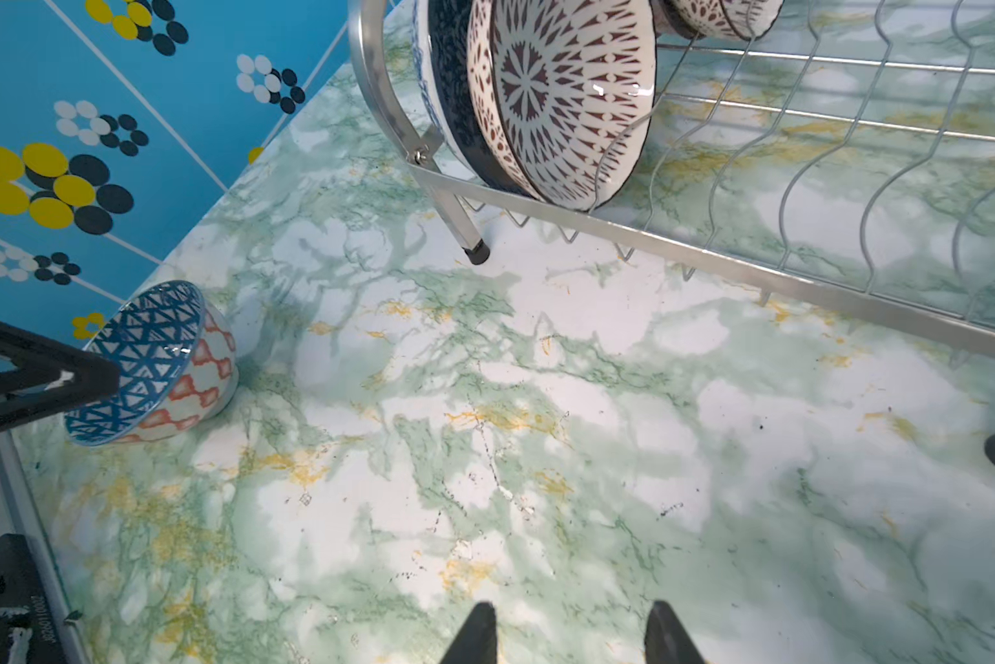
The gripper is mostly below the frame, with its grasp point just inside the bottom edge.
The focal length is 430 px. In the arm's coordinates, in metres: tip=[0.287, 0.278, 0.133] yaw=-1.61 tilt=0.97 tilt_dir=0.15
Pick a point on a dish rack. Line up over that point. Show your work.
Dish rack: at (756, 114)
Going straight down, the gripper lands at: (627, 625)
Error right in the image ≈ 0.107 m
Error up in the image ≈ 0.290 m
Image right, in the arm's axes = (cos(yaw), sin(yaw)) = (cos(-1.61), sin(-1.61)) = (-0.039, -0.999)
Image up, in the arm's axes = (-sin(yaw), cos(yaw)) = (0.999, -0.039)
Move = error right · image right + error up · image up = 0.107 · (-0.039, -0.999) + 0.290 · (0.999, -0.039) = (0.286, -0.118) m
Goal = tip + move = (0.287, 0.278) + (0.286, -0.118) = (0.573, 0.160) m
Length of the move = √(0.286² + (-0.118)²) = 0.309 m
Lined up before the move (within 0.02 m)? 0.309 ≥ 0.02, so no
